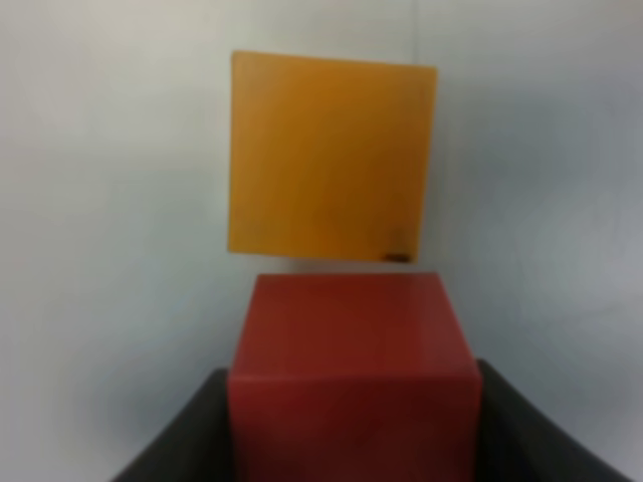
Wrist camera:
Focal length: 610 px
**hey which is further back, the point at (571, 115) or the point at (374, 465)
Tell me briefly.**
My answer is the point at (571, 115).

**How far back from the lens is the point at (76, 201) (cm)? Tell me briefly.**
Somewhere near 16.9 cm.

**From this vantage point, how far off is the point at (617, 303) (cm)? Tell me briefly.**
It's about 18.8 cm away.

